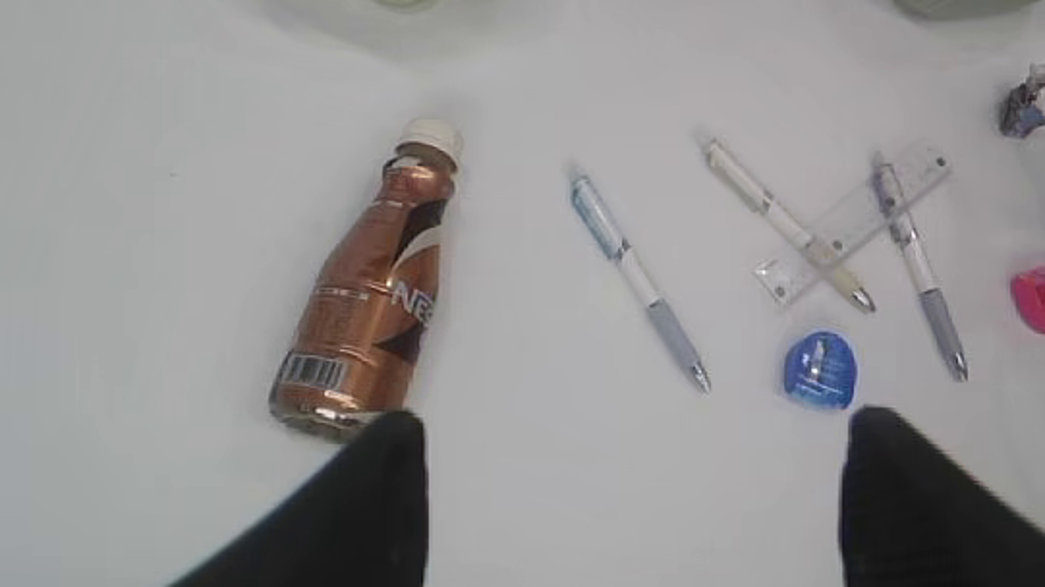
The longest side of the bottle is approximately 17 centimetres.
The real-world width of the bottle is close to 5 centimetres.
